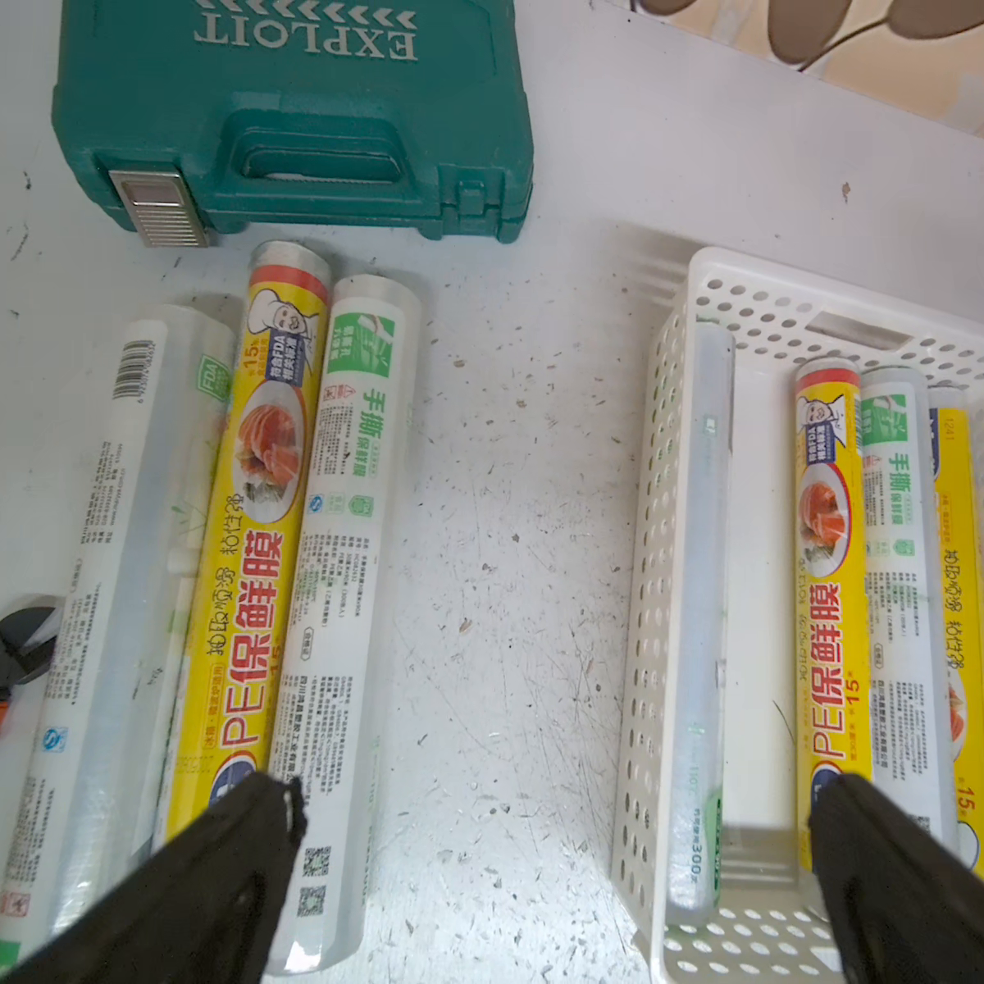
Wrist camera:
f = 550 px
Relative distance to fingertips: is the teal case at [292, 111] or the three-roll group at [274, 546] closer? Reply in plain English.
The three-roll group is closer.
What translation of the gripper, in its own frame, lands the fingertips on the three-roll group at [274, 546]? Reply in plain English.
It's 13.6 cm to the left, 5.4 cm down and 16.3 cm forward.
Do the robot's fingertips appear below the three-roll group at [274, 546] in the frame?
Yes.
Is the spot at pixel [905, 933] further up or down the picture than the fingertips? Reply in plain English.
In the picture, the spot at pixel [905, 933] appears further down.
